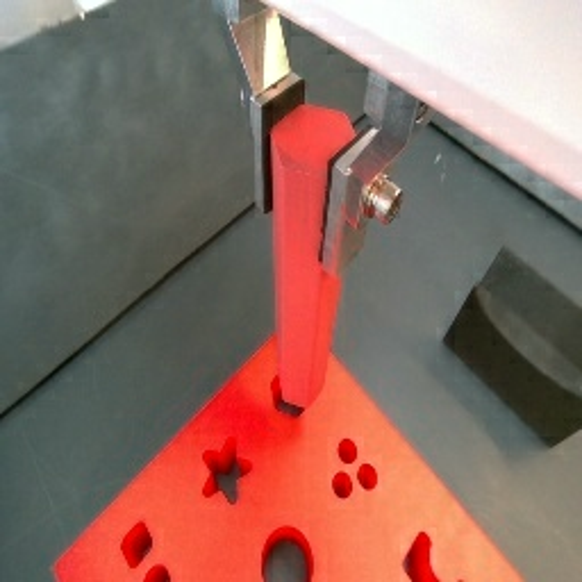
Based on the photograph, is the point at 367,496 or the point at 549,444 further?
the point at 549,444

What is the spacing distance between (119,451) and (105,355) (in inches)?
3.14

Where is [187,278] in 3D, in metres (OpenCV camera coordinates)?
(-0.110, -0.013, 0.404)

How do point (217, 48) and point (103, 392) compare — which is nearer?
point (103, 392)

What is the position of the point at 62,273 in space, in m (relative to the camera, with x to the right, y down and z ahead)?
(-0.217, -0.014, 0.345)

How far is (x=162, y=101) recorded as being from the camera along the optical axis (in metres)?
0.386

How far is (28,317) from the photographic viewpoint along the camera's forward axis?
13.04 inches

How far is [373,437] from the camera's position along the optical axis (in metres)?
0.279

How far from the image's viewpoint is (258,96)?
0.425 ft

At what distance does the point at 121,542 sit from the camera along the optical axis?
0.244 metres

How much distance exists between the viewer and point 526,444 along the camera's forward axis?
1.077 ft

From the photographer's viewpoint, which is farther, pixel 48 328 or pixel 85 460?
pixel 48 328

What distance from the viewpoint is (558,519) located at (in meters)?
0.300

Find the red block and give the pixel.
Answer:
(228, 489)

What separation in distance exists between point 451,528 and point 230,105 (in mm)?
391

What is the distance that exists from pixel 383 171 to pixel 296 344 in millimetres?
93

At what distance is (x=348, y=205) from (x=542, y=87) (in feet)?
0.199

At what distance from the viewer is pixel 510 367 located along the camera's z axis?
32.2cm
